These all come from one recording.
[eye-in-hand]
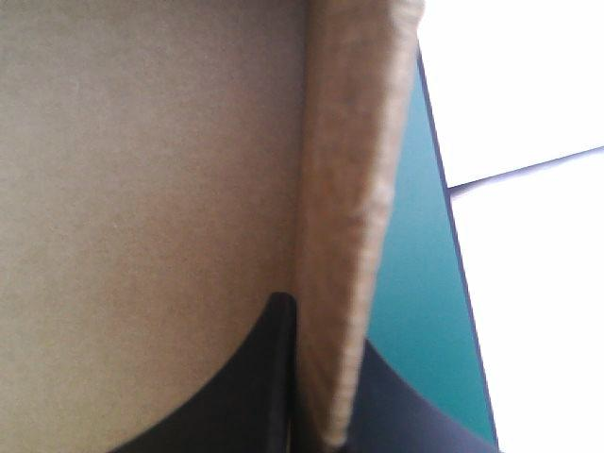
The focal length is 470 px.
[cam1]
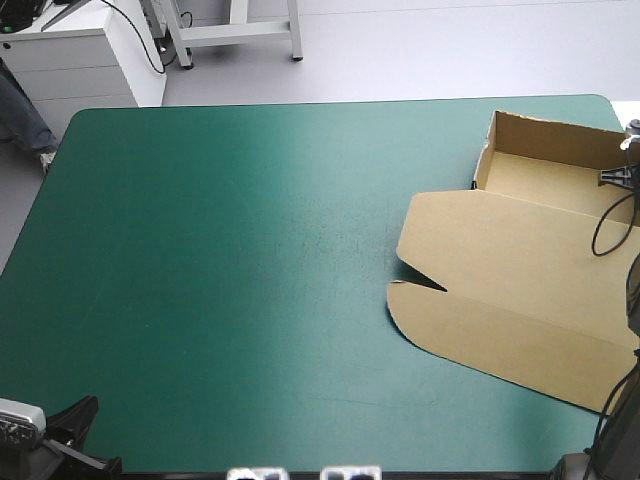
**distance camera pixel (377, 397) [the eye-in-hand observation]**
74 millimeters.

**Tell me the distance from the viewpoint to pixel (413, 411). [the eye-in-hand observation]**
71 millimeters.

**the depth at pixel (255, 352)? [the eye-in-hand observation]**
89 millimeters.

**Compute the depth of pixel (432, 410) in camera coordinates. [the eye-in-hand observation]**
72 millimeters.

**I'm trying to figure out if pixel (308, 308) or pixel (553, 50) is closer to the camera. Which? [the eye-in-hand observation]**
Pixel (308, 308).

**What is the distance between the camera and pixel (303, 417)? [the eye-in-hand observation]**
92 millimeters.

